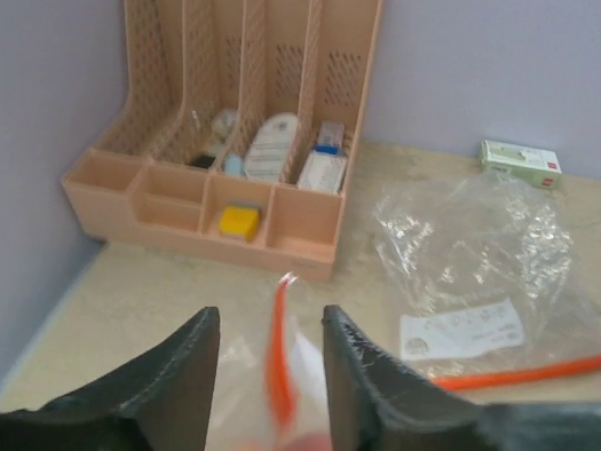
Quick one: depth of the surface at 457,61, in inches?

25.3

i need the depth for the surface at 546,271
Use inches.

22.1

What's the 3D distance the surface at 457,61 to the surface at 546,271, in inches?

12.5

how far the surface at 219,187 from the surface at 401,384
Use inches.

18.8

